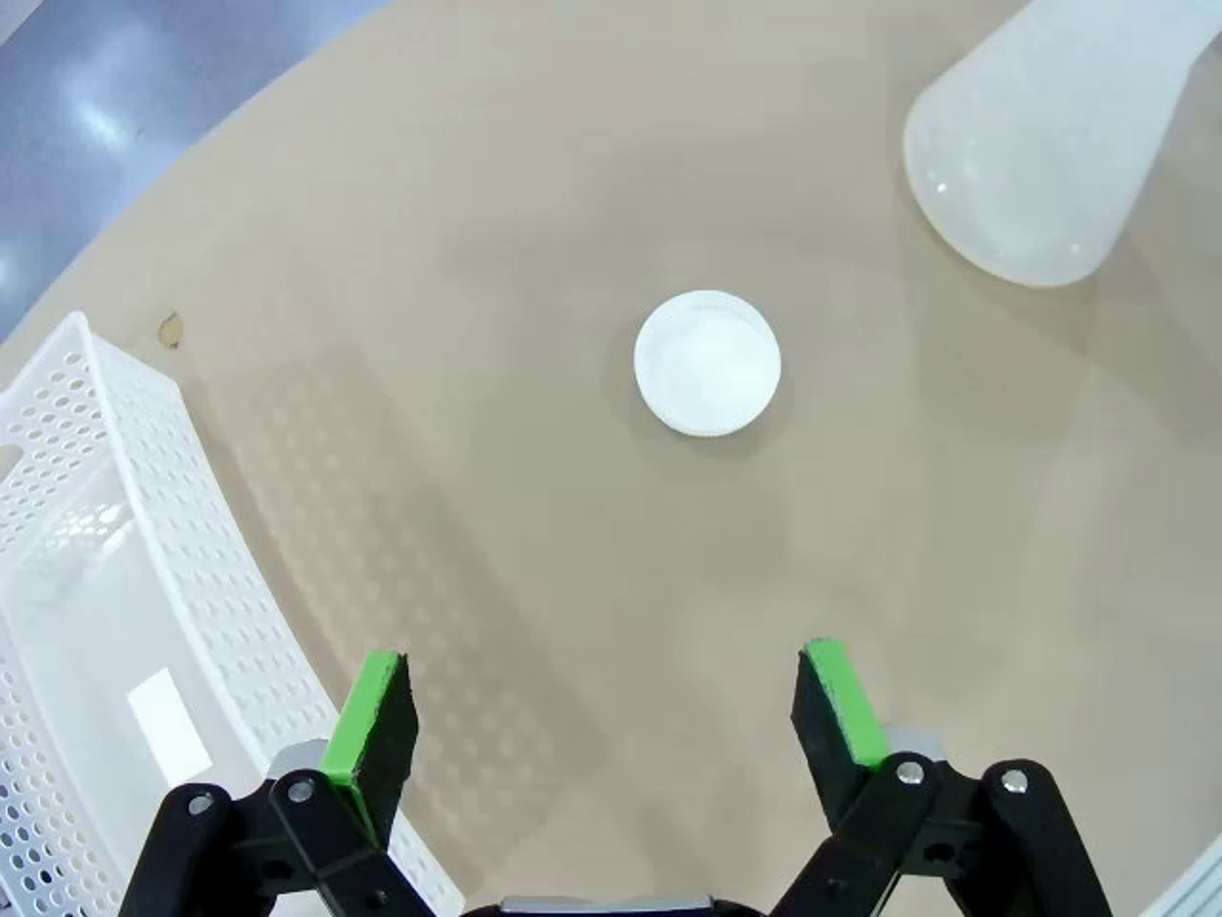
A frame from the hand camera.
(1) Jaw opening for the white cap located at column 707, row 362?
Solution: 5.4 cm
